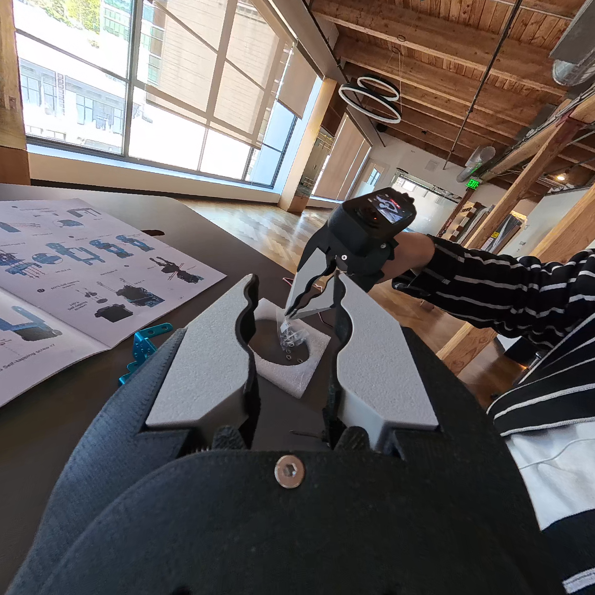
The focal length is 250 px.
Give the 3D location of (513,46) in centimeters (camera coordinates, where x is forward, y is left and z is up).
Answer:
(308.7, -266.6, 309.9)

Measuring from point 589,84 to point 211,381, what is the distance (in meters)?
5.00

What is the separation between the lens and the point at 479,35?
3.17 metres

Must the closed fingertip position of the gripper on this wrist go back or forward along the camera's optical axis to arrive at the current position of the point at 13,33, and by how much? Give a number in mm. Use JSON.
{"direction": "forward", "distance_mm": 1515}

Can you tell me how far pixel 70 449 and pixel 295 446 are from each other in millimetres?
156

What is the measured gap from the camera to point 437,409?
65mm

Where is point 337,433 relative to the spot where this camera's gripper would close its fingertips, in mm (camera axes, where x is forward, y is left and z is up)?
(77, -38, -140)

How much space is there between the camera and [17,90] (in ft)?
5.91

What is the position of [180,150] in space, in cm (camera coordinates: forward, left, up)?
(379.2, 177.2, 223.3)

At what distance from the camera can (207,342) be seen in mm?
87

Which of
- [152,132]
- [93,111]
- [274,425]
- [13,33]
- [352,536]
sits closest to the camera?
[352,536]

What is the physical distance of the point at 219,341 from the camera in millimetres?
87

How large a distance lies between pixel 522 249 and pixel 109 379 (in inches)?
250.99

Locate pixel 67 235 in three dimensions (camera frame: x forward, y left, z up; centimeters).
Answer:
(32.8, 30.3, 8.2)

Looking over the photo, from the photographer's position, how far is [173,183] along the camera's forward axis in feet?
11.75

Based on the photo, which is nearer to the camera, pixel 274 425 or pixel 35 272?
pixel 274 425

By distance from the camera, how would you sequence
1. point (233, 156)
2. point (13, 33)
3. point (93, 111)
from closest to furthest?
1. point (13, 33)
2. point (93, 111)
3. point (233, 156)

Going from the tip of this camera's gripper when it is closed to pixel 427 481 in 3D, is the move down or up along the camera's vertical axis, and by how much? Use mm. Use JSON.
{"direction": "down", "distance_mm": 50}

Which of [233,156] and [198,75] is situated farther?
[233,156]

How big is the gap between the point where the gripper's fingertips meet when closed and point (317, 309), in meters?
0.16

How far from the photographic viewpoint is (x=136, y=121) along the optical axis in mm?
3118

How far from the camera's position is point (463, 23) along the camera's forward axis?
10.463 ft

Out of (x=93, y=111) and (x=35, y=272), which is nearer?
(x=35, y=272)

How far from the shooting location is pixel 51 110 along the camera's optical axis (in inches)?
97.56

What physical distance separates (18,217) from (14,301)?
7.22 inches

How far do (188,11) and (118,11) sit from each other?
84.3cm

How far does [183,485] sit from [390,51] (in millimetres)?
6480
